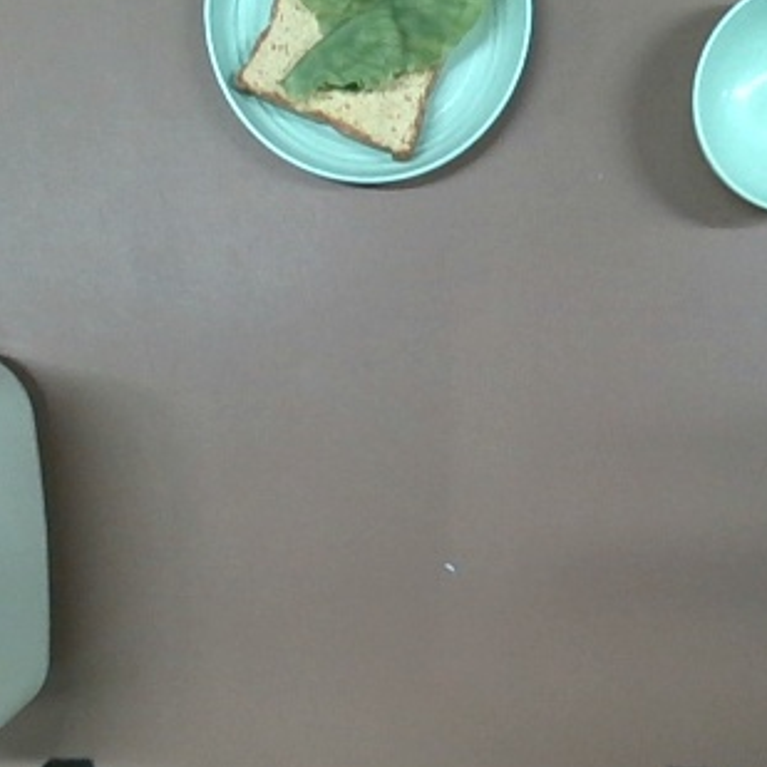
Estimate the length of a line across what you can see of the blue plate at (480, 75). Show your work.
Physical size ≈ 19.8 cm
Edge pixels: (204, 17), (529, 17)
Size in the image = 529 - 204 = 325 px
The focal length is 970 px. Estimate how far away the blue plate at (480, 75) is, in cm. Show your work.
Distance from the camera = focal length × physical size / size in the image = 970 × 19.8 / 325 = 59.1 cm
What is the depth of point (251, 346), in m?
0.63
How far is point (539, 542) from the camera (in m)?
0.65
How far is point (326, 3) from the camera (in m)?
0.57
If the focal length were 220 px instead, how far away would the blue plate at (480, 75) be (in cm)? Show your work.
Distance from the camera = focal length × physical size / size in the image = 220 × 19.8 / 325 = 13.4 cm
